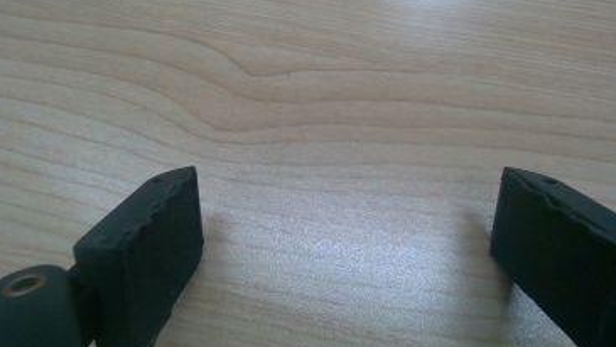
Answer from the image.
How far apart are the spot at pixel 108,138 and the spot at pixel 551,202 in real space, point to point?
Answer: 12.7 centimetres
From the camera's point of view, which is nearer: the spot at pixel 551,202 or the spot at pixel 51,90?
Answer: the spot at pixel 551,202
need distance the spot at pixel 22,5 to the spot at pixel 51,90
Answer: 5.1 centimetres
Roughly how far is the spot at pixel 297,174 from the spot at pixel 157,100 in the actual scene?
Answer: 5.8 centimetres
